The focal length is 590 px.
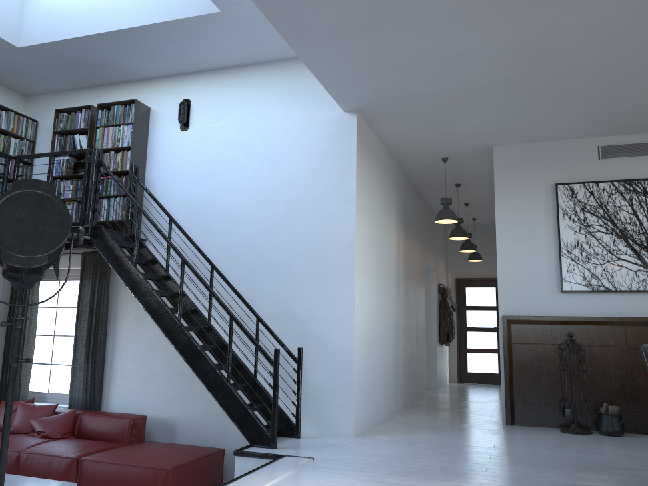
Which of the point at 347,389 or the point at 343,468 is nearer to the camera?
the point at 343,468

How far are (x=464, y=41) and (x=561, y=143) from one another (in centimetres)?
295

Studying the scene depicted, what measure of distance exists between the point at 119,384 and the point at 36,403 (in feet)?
4.01

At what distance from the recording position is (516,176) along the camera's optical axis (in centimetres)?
717

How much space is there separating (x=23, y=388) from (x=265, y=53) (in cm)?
481

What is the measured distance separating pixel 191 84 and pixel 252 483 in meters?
4.77

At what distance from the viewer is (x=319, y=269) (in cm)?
610

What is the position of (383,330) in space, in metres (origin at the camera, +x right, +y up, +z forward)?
(0.70, -1.03, 7.02)

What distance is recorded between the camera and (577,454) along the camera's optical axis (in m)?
5.17

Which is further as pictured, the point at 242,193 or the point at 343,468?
the point at 242,193

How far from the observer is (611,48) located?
4.78 meters

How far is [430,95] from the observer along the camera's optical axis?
5.80 metres

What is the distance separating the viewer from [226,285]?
6.42 m

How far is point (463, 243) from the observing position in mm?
10418

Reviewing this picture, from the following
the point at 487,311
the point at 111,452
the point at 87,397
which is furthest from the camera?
the point at 487,311

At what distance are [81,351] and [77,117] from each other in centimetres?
280

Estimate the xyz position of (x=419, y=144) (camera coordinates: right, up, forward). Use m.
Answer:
(1.18, 1.23, 7.32)

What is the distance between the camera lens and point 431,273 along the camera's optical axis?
11.2 metres

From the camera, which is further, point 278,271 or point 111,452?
point 278,271

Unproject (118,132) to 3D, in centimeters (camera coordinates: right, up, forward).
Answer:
(-242, 130, 688)

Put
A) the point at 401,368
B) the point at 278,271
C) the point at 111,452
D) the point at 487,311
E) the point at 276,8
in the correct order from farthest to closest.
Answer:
the point at 487,311 → the point at 401,368 → the point at 278,271 → the point at 111,452 → the point at 276,8

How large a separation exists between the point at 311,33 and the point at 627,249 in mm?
4379

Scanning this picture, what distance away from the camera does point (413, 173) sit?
865cm
